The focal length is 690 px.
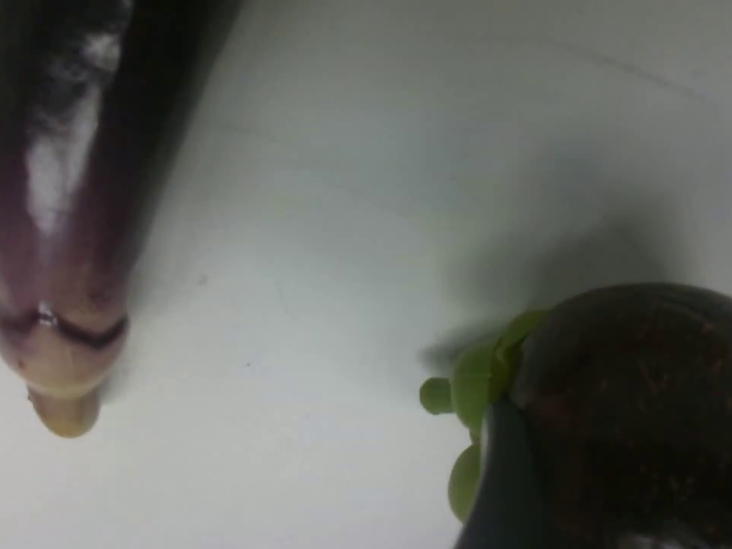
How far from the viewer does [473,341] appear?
16.3 centimetres

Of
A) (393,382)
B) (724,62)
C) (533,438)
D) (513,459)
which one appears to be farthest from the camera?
(393,382)

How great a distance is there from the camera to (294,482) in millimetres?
178

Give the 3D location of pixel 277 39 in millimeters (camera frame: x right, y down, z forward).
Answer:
(-18, -48, 144)

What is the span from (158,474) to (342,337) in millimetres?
61

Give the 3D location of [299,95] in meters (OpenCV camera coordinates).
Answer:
(-0.014, -0.038, 0.147)

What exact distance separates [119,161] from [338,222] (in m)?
0.050

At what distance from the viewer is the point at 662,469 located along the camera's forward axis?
101 millimetres

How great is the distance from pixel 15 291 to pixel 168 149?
0.039 m

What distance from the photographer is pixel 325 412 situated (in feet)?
0.561

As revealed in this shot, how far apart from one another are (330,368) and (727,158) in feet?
0.331

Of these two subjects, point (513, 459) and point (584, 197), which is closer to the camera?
point (513, 459)

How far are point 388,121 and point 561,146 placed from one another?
0.038 meters

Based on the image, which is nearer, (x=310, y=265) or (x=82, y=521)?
(x=310, y=265)

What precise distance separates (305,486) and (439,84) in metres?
0.105

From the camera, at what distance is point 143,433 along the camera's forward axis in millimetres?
175

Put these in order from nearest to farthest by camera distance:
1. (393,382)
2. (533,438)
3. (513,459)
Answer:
(513,459) → (533,438) → (393,382)

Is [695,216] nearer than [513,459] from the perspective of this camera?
No

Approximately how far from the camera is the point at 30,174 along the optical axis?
12.0 cm

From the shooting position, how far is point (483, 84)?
5.72 inches

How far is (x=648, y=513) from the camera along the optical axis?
0.325 ft

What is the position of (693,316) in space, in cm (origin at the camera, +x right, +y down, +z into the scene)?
(5.3, 0.7, 11.0)

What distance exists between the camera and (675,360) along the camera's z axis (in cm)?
10.6
